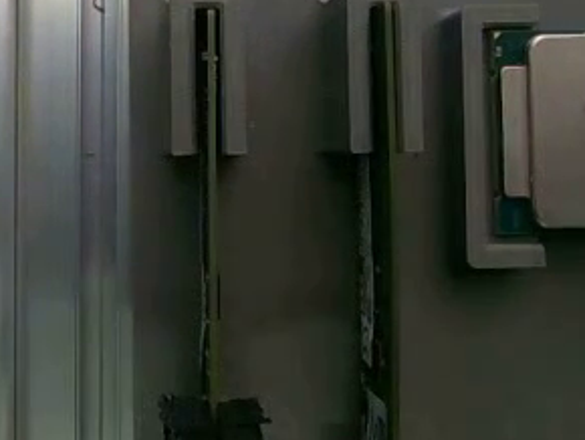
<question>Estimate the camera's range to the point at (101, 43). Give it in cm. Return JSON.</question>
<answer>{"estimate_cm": 18.4}</answer>
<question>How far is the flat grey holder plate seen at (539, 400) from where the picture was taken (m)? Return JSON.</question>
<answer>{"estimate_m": 0.200}</answer>
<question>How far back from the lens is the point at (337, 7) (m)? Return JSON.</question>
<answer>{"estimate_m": 0.170}</answer>
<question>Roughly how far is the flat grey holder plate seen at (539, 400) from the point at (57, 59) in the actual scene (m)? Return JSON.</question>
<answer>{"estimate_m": 0.138}</answer>
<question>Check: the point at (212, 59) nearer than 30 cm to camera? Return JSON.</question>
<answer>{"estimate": true}</answer>
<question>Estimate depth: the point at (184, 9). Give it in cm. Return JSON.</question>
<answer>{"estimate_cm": 15.8}</answer>
